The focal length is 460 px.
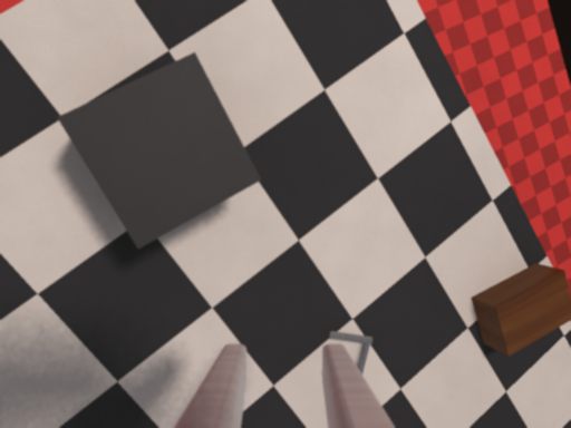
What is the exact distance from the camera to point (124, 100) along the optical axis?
13.3cm

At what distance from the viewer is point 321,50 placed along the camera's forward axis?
19.5 centimetres

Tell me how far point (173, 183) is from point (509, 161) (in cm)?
17.3

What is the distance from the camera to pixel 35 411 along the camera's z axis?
0.175m

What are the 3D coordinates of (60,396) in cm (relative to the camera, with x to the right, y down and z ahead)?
(-8.6, 7.0, 17.7)

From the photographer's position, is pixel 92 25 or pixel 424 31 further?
pixel 424 31

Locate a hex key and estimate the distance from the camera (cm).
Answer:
(355,339), 21.1 cm

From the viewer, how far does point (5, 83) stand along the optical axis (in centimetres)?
16.1

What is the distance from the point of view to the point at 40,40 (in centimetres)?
16.3

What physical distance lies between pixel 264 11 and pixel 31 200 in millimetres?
115

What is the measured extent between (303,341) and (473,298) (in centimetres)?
9.0

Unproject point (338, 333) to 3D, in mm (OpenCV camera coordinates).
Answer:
(24, 54, 209)

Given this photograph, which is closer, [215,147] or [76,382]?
[215,147]

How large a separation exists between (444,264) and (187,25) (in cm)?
15.8

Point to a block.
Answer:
(523, 308)

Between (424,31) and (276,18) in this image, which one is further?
(424,31)

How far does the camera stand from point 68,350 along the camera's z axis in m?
0.177

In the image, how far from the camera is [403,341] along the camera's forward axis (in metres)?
0.223

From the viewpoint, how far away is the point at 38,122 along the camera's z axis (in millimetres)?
166
